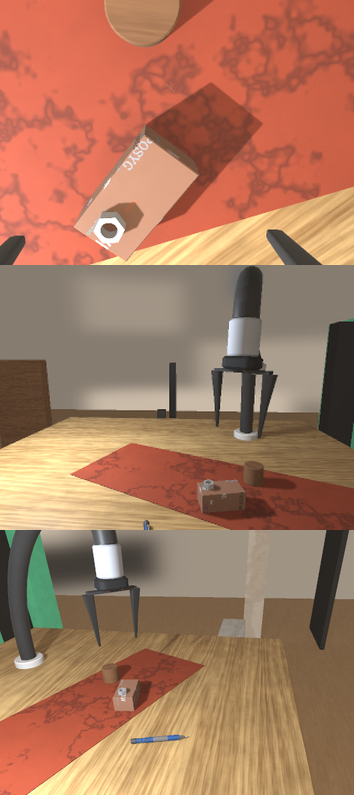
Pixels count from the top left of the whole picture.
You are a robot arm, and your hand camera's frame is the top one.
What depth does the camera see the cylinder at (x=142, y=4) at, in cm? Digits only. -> 20.7
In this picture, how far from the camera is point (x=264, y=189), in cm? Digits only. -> 28.4
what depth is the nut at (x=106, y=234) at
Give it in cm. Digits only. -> 23.7
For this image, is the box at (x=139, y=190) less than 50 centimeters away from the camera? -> yes
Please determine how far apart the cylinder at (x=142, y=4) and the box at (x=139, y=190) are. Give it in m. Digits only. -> 0.120
